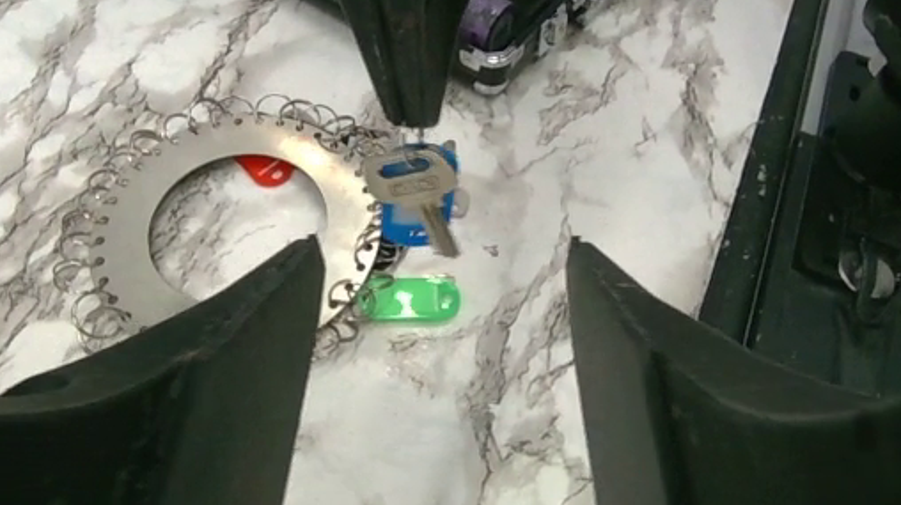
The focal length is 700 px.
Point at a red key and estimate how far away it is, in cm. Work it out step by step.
Location: (268, 172)
Opposite edges: (242, 165), (290, 177)
Span in pixels = sqrt((290 - 242)^2 + (177 - 165)^2) = 49 px
Actual span: about 2.7 cm
Distance = focal length * actual span / span in pixels = 700 * 2.7 / 49 = 38.6 cm
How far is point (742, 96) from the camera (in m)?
0.455
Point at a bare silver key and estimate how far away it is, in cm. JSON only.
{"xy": [419, 190], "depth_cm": 19.7}
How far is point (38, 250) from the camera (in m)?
0.331
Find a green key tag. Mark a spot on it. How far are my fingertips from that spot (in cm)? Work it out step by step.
Where the fingertips would meet: at (443, 260), depth: about 14.9 cm
Green key tag: at (410, 298), depth: about 33.3 cm
Forward = object depth - fingertip depth = 33.3 - 14.9 = 18.4 cm
Right of the fingertips: about -2.4 cm
Down from the fingertips: about 4.1 cm
Straight-line distance = sqrt(forward^2 + right^2 + down^2) = sqrt(18.4^2 + (-2.4)^2 + 4.1^2) = 19.0 cm
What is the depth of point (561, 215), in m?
0.379
